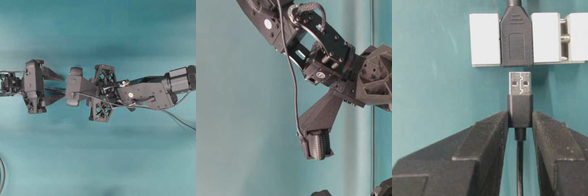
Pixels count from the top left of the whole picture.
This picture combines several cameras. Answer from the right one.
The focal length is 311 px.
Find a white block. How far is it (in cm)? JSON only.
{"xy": [485, 41], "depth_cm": 16.2}
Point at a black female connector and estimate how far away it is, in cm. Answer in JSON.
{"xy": [516, 41], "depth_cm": 16.5}
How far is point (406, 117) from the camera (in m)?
0.179
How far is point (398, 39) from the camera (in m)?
0.175
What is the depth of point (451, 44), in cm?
17.8
